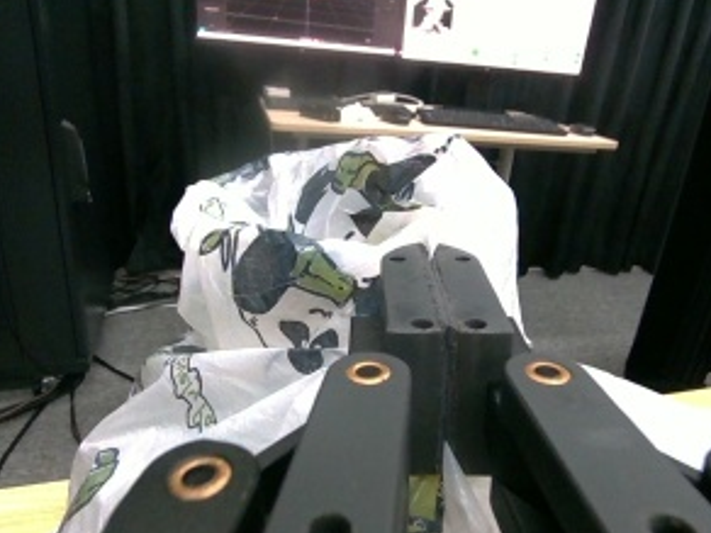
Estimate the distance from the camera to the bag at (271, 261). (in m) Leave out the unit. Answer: 0.14
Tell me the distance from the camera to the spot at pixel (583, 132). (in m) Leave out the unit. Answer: 1.52
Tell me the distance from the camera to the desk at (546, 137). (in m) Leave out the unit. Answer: 1.43
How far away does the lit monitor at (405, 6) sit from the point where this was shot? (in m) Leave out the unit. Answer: 1.57
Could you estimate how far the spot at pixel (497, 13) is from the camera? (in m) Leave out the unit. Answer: 1.57
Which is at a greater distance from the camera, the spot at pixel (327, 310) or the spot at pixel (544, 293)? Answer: spot at pixel (544, 293)
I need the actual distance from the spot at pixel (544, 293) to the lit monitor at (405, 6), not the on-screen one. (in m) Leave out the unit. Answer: 1.26
